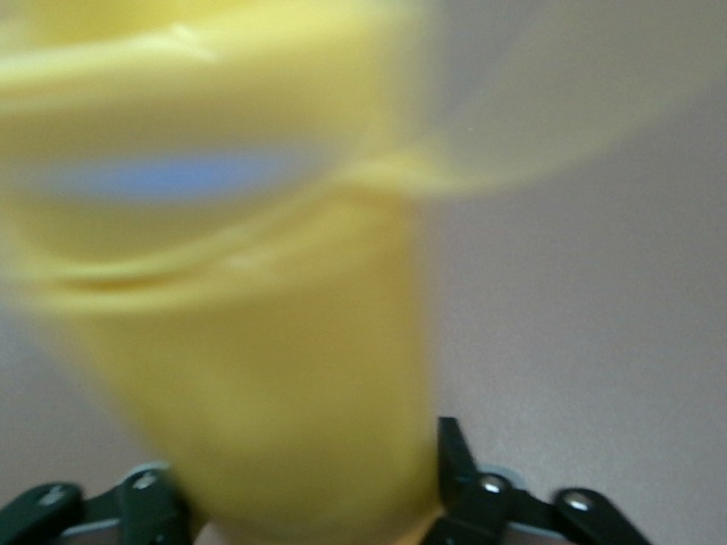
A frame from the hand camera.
Question: Estimate the true distance between the spot at (285, 382) and the spot at (552, 261). (Unit: centimeters) Roughly is fine. Digits only.
Answer: 14

Question: how far apart the spot at (208, 84) and the spot at (309, 44)
(Unit: centimeters) Roughly is fine. Digits only.
Answer: 8

Question: Tell me how far it is between the spot at (617, 100) and the spot at (66, 228). (Unit: centimeters) Roughly is fine. Digits only.
Answer: 34

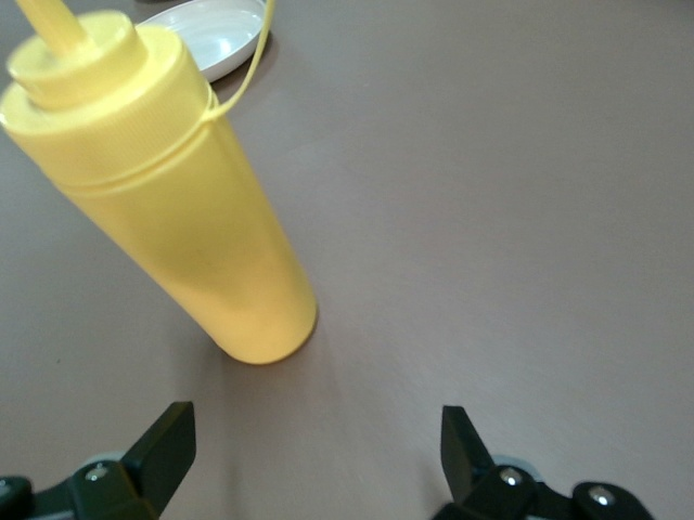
Question: Estimate the true distance between the spot at (576, 342) and the spot at (352, 111). (Unit: centimeters) Roughly is fine. Digits only.
Answer: 25

Question: how far apart the spot at (170, 368) and the spot at (409, 470)
(Unit: centimeters) Roughly is fine. Digits only.
Answer: 15

Question: Tell me how far it is between the spot at (407, 388) and the spot at (69, 107). (Unit: centimeters) Roughly is fine. Digits only.
Answer: 18

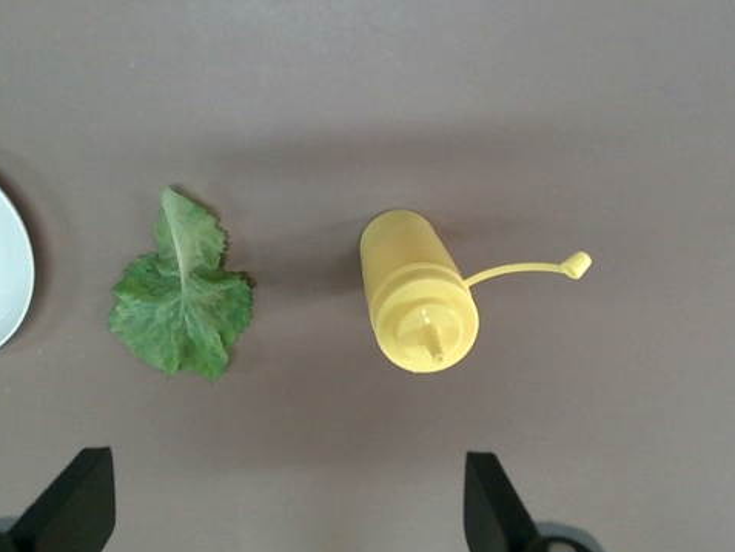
Question: Estimate the true distance between the spot at (308, 463) and the spot at (10, 23). (Unit: centimeters) Roughly is fine. Digits only.
Answer: 46

Question: how far apart the spot at (398, 446) and the spot at (85, 349)
(Unit: centimeters) Roughly is fine. Digits only.
Answer: 30

Question: Tell me how far it is between the spot at (632, 460) and the spot at (458, 534). (Unit: centimeters) Roughly is fine. Digits only.
Answer: 19

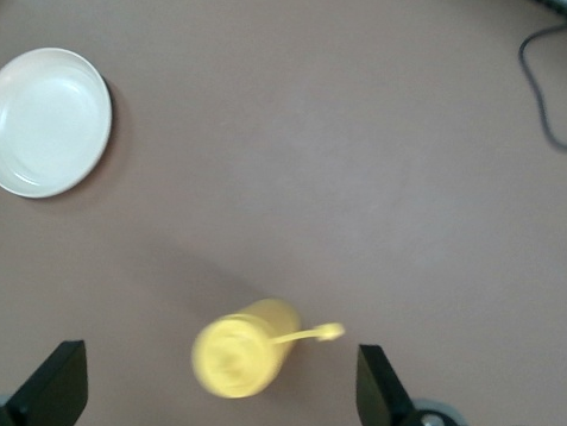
Question: Estimate the true distance between the spot at (42, 249) and the spot at (474, 164). (Unit: centimeters) Roughly is fine. Digits only.
Answer: 54

Question: how far apart the spot at (530, 403) and the spot at (508, 215)
(Unit: centimeters) Roughly is fine. Digits only.
Answer: 19

Question: Tell me how far it is between the spot at (183, 389) and the spot at (254, 336). (Unit: centimeters) Roughly is fine. Digits only.
Answer: 22

